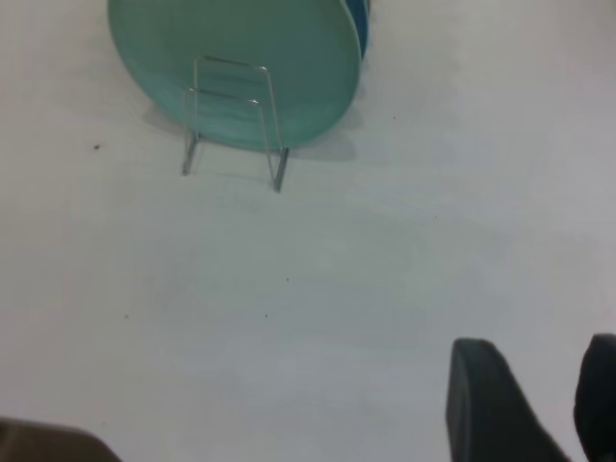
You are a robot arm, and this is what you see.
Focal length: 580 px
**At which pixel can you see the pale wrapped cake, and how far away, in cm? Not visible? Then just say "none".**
none

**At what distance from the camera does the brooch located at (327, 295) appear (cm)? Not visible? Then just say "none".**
none

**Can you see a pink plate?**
No.

**Is the camera more than 110 cm away from the teal-green plate located at (236, 71)? Not visible? Then just say "none".**
No.

